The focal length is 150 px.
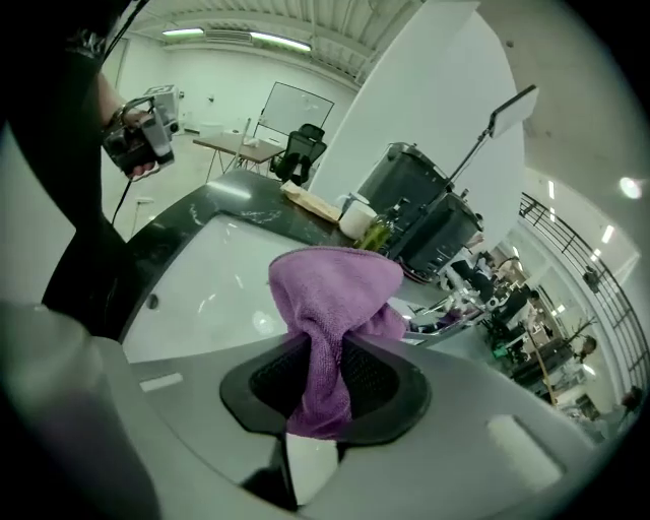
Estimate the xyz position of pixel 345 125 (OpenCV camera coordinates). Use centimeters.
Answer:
(9.2, -67.7, 63.1)

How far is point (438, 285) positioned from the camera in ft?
6.88

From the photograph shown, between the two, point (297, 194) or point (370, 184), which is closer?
point (297, 194)

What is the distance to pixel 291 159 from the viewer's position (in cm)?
180.9

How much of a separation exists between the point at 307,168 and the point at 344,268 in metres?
2.30

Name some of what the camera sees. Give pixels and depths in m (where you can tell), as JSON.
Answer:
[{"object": "whiteboard", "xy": [295, 108]}, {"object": "office chair", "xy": [304, 149], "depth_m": 1.739}]

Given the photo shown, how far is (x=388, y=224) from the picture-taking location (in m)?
0.34

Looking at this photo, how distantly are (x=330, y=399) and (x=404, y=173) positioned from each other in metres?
1.23

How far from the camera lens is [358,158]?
2.464 feet

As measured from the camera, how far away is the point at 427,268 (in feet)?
5.50

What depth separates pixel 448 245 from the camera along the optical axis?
1.46 meters

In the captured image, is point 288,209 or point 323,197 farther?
point 323,197

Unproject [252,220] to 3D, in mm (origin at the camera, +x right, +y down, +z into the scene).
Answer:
(-160, -84, 306)

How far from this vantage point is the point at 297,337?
0.09 metres

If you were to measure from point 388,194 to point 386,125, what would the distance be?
1.625ft

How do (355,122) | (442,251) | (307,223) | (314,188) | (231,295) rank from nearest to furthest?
(231,295)
(307,223)
(355,122)
(314,188)
(442,251)

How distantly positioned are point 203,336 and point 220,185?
371mm

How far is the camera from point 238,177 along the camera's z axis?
1.326 feet
